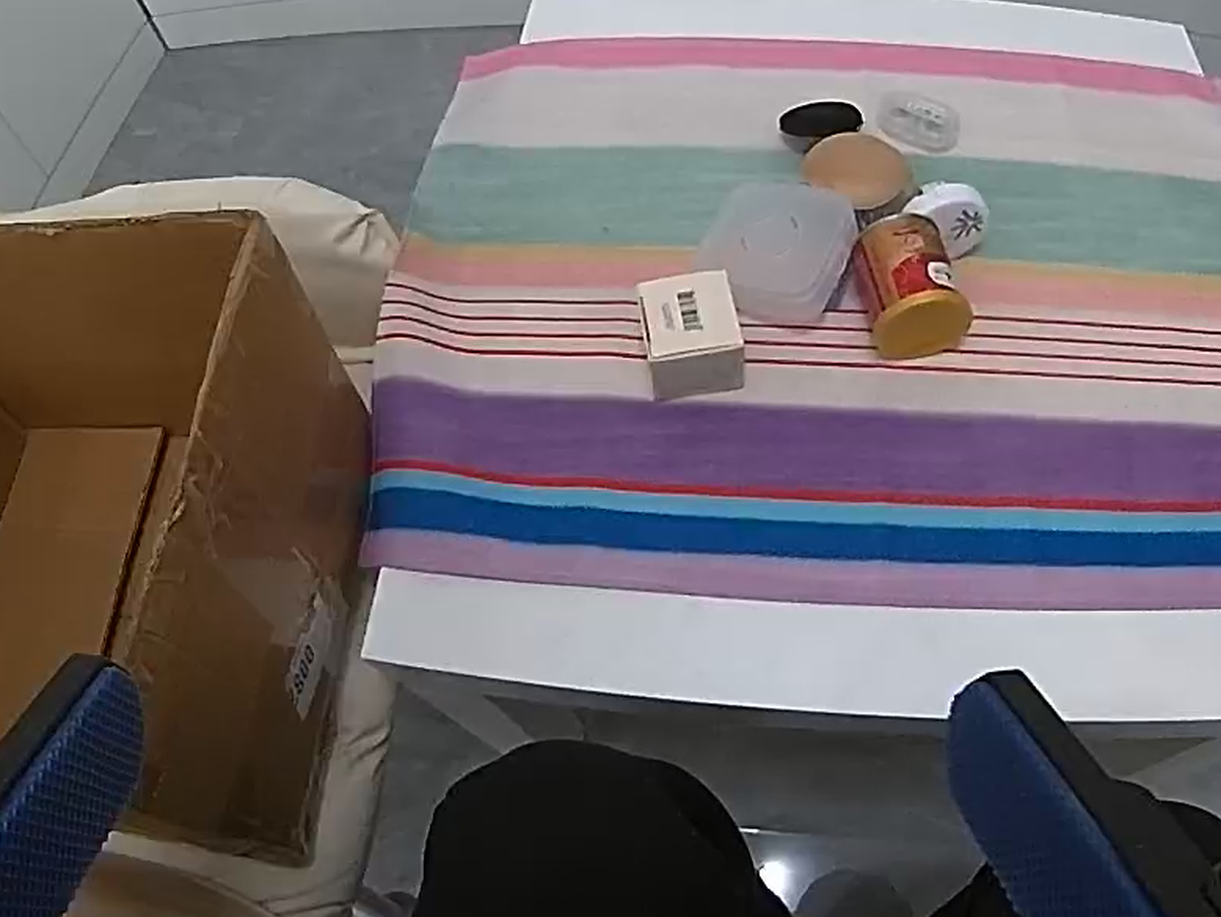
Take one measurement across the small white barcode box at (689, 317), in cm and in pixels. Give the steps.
Actual span ≈ 6.7 cm
Endpoints: (683, 273), (701, 394)
Span in pixels = √((701 - 683)² + (394 - 273)²) = 122 px
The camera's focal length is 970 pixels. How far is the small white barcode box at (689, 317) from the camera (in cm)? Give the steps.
Distance from the camera = focal length · actual span / span in pixels = 970 · 6.7 / 122 = 53.3 cm
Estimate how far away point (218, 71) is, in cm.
152.5
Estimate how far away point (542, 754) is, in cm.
42.4
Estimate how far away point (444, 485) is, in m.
0.535
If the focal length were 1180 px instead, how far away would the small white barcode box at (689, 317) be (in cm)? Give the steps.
Distance from the camera = focal length · actual span / span in pixels = 1180 · 6.7 / 122 = 64.8 cm
